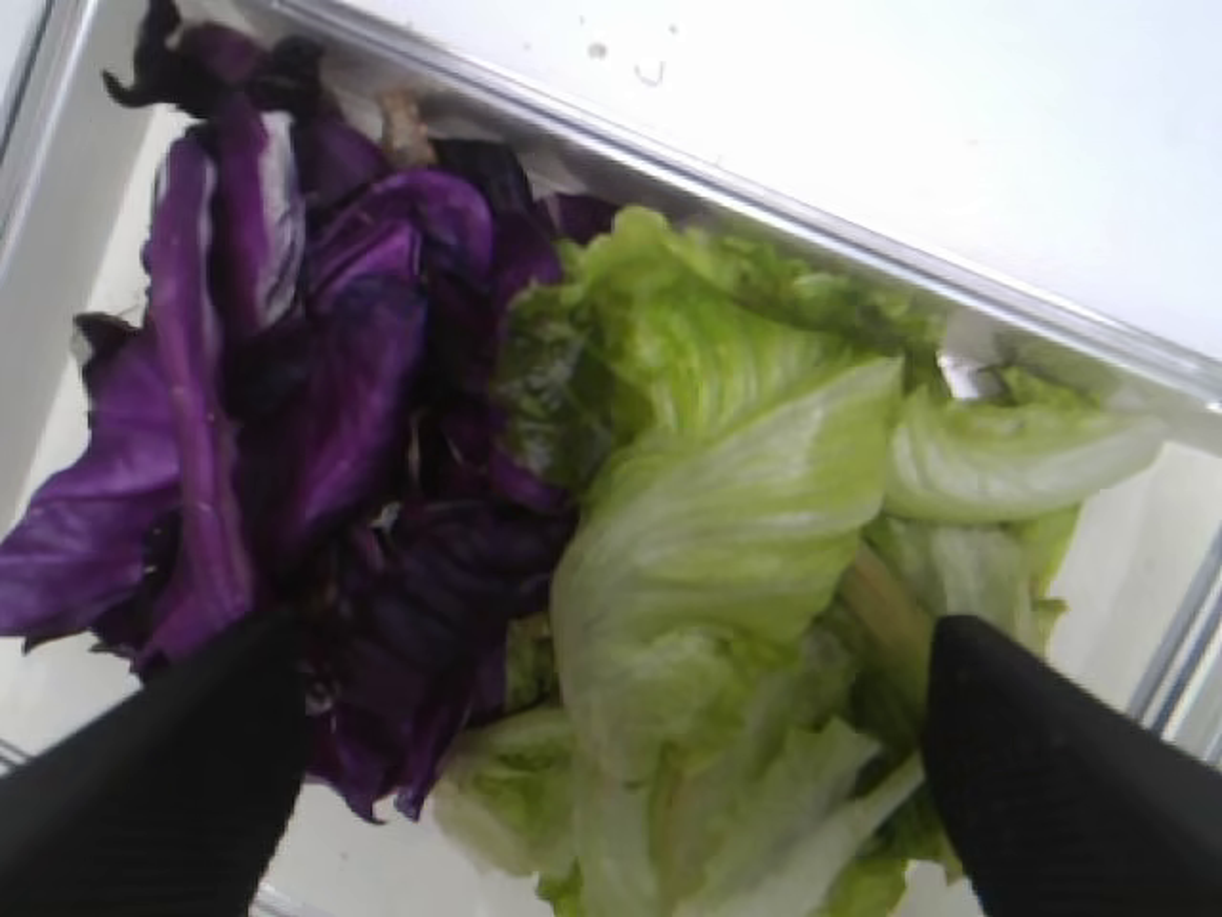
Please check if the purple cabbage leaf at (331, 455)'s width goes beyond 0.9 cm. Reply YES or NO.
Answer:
YES
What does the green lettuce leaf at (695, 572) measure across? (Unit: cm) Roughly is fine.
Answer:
4 cm
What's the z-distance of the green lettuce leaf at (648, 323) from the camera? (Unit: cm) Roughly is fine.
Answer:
14 cm
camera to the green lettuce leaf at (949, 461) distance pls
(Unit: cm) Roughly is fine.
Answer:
15 cm
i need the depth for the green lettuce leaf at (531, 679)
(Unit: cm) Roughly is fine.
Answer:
17 cm
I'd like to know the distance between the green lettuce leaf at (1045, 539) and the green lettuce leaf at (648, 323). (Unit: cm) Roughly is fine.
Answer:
8 cm
